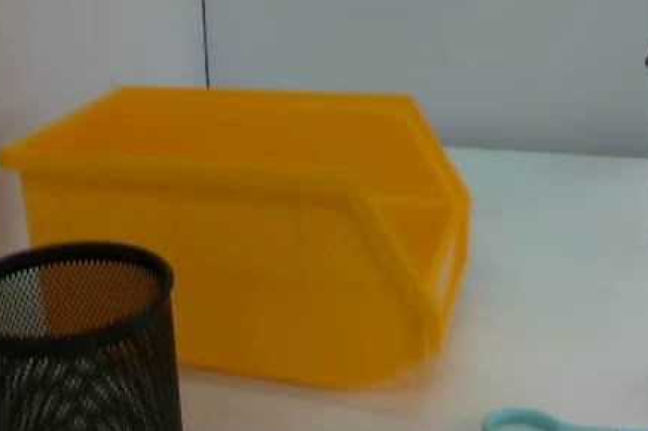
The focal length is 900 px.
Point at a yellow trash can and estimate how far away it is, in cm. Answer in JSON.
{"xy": [303, 214], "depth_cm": 40.8}
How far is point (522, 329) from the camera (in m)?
0.49
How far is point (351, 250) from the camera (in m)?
0.41
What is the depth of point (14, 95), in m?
0.57
